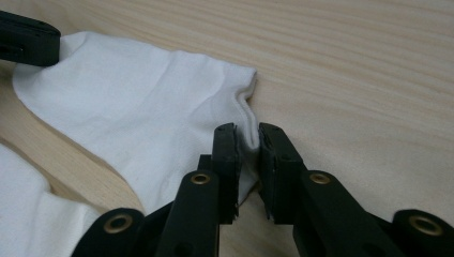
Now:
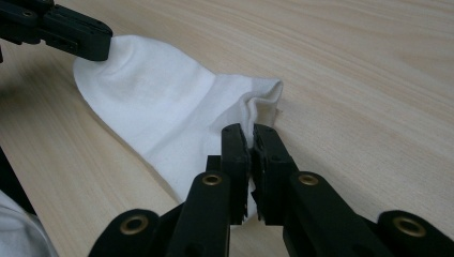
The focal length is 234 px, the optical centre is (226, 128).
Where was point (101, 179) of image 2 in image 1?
out of view
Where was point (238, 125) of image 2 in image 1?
moved
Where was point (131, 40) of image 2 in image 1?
moved
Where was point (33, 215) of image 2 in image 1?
out of view
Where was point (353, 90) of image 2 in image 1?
hidden
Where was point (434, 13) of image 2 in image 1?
[326, 74]
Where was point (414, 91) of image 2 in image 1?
hidden
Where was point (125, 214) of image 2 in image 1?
on the gripper
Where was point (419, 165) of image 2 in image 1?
out of view
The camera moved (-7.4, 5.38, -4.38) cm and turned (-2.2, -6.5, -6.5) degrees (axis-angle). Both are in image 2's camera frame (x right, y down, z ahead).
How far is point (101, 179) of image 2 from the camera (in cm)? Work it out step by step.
Same point in image 1: out of view, so can't triangulate
Depth ~ 16.4 cm
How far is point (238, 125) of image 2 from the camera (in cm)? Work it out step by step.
Same point in image 1: it moved, so can't triangulate
Depth ~ 10.0 cm
